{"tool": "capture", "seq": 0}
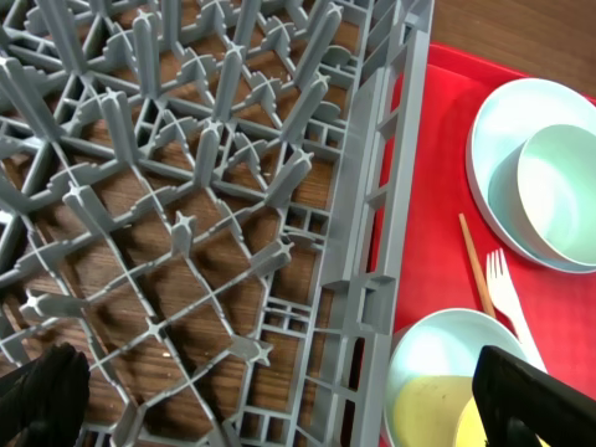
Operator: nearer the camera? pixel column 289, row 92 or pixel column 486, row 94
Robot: pixel column 289, row 92
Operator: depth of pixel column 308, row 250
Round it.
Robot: 30 cm
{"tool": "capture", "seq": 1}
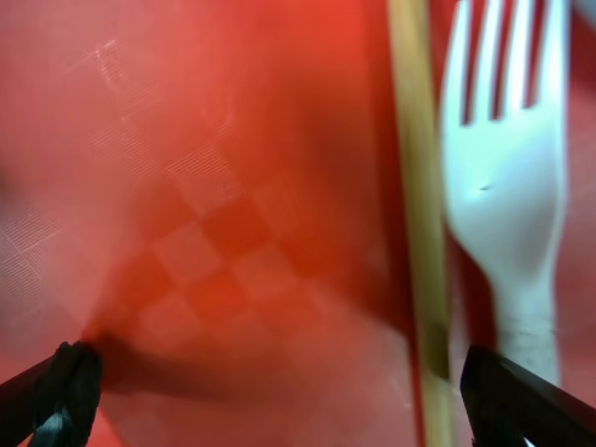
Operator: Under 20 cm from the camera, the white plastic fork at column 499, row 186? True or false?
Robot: true
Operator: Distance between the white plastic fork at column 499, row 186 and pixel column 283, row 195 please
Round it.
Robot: 5 cm
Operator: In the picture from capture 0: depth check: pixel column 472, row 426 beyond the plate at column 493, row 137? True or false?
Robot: false
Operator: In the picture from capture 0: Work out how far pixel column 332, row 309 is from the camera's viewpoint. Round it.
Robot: 29 cm
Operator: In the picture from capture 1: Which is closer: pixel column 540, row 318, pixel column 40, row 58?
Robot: pixel column 40, row 58
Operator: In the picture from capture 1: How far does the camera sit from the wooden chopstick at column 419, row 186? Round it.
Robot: 9 cm
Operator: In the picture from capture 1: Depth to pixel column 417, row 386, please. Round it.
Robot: 11 cm
